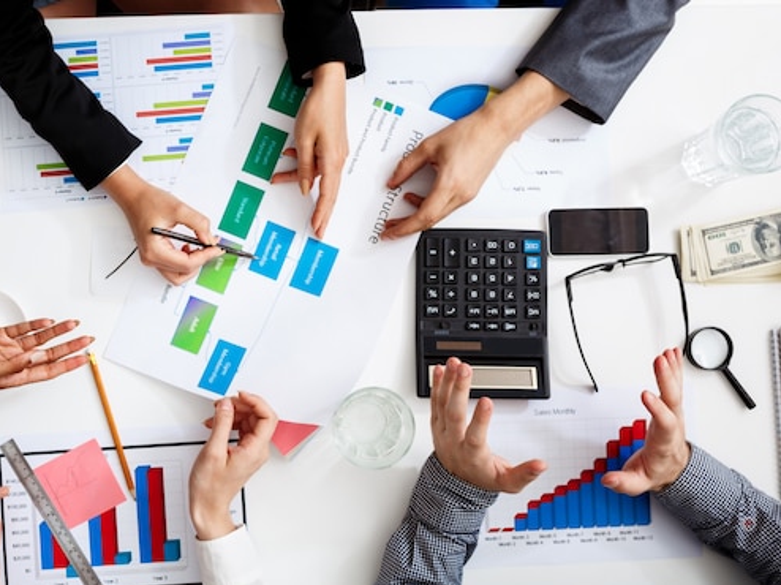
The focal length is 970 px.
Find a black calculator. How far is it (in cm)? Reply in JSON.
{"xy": [484, 309], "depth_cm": 111.4}
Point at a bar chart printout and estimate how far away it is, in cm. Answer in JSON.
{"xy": [109, 533], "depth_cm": 111.8}
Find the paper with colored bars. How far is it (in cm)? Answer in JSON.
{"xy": [293, 269], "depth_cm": 111.5}
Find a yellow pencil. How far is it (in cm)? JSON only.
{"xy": [111, 424], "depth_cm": 111.8}
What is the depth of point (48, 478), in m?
1.12
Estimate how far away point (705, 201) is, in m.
1.13
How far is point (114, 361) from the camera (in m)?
1.12
